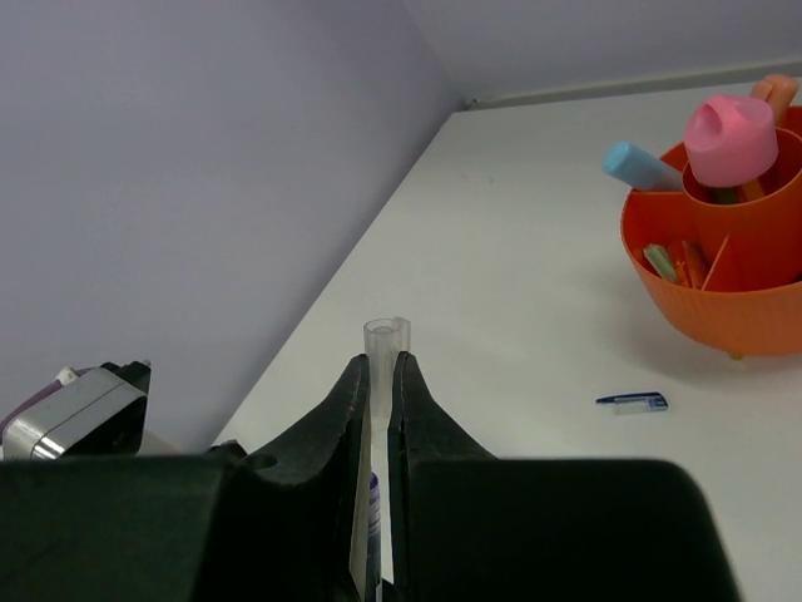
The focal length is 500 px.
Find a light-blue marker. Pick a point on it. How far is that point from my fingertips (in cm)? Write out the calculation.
Where the fingertips would meet: at (386, 368), depth ≈ 14.9 cm
Light-blue marker: at (637, 164), depth ≈ 32.9 cm
Ahead = object depth - fingertip depth = 32.9 - 14.9 = 18.0 cm
Right of the fingertips ≈ 16.1 cm
Down from the fingertips ≈ -11.3 cm
Straight-line distance = √(ahead² + right² + down²) = √(18.0² + 16.1² + (-11.3)²) = 26.7 cm
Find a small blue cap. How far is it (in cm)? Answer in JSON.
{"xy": [633, 401], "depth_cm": 36.4}
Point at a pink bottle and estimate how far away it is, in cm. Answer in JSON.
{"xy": [729, 136], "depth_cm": 26.1}
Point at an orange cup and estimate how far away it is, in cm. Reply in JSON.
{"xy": [714, 270], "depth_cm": 28.8}
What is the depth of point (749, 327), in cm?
29.3
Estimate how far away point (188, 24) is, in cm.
57.1
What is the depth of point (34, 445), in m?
0.167
